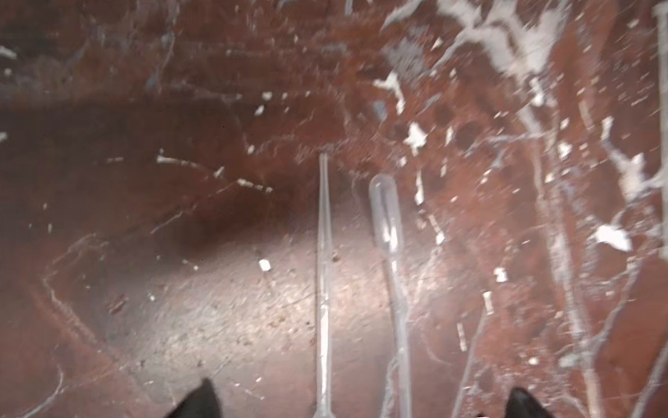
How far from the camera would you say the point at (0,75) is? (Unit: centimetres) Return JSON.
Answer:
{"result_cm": 13.0}
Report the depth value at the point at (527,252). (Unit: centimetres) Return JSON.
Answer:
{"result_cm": 19.0}
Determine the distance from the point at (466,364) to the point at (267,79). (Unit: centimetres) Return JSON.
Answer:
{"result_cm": 16.2}
